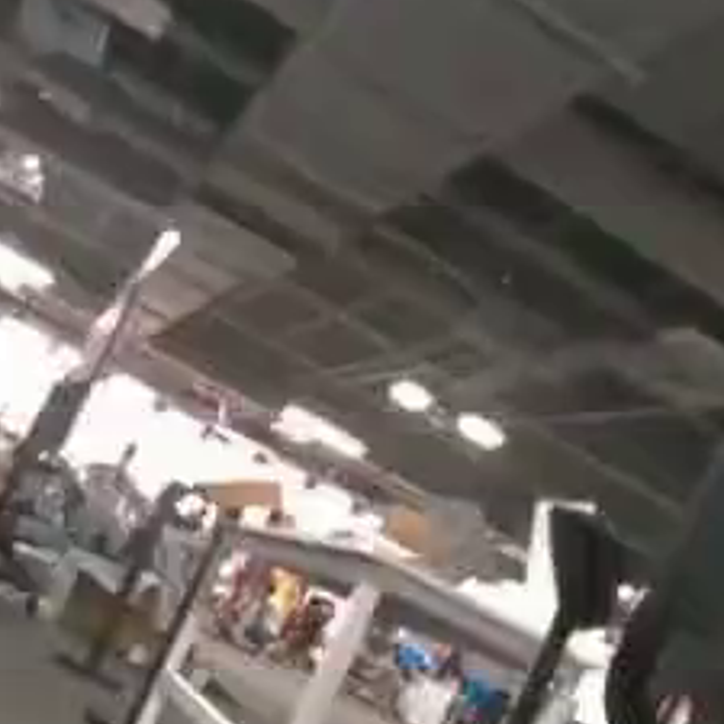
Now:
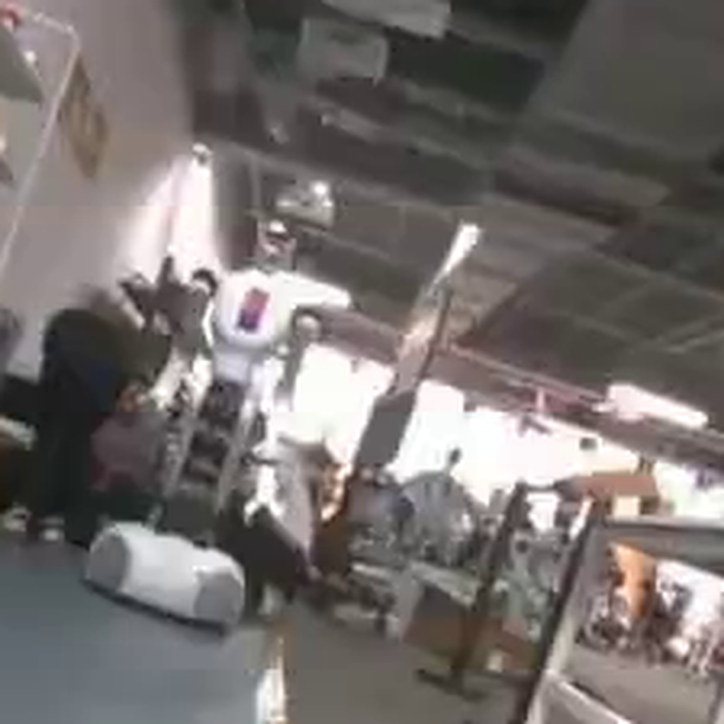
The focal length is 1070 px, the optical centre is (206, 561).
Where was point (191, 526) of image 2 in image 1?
out of view
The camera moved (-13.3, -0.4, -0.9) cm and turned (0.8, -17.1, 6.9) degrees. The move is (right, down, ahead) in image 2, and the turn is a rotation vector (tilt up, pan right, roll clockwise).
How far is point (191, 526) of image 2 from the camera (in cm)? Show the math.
Same point in image 1: out of view, so can't triangulate
Depth ≈ 466.7 cm
